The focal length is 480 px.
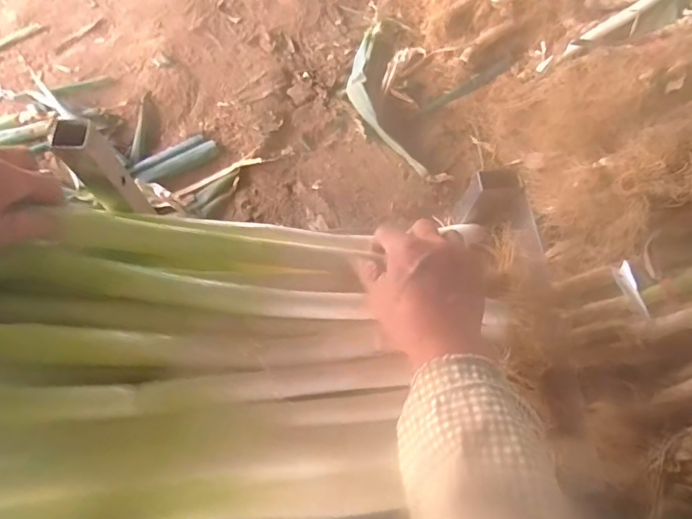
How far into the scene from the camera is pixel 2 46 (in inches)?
38.93

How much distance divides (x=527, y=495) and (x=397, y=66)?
904 mm

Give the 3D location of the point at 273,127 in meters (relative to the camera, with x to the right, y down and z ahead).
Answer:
(-0.139, -0.254, 0.913)

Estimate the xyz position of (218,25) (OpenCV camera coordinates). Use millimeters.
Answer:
(-275, -504, 1026)

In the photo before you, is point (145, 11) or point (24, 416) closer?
point (24, 416)

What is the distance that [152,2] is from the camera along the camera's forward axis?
41.51 inches

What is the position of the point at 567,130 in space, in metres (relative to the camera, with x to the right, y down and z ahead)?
(0.348, -0.203, 0.749)

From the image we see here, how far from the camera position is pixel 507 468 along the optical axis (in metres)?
0.252

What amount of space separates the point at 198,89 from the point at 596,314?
0.806 metres

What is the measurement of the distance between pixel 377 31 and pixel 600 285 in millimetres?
709

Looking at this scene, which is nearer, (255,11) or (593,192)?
(593,192)

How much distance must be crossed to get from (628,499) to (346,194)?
0.588 m

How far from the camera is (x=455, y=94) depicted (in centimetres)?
94.4

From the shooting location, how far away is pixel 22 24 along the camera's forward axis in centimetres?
102.8

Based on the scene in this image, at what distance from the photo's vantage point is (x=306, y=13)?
3.469 ft

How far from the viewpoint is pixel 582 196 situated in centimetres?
70.2

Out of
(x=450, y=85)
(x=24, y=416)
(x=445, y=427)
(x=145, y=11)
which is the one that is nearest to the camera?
(x=445, y=427)

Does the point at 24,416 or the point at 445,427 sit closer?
the point at 445,427

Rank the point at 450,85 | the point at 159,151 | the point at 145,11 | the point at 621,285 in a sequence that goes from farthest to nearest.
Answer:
the point at 145,11 → the point at 450,85 → the point at 159,151 → the point at 621,285

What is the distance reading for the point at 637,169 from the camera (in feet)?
2.125

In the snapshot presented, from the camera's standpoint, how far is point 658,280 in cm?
66.3

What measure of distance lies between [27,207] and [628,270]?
27.71 inches

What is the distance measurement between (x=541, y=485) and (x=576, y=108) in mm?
647
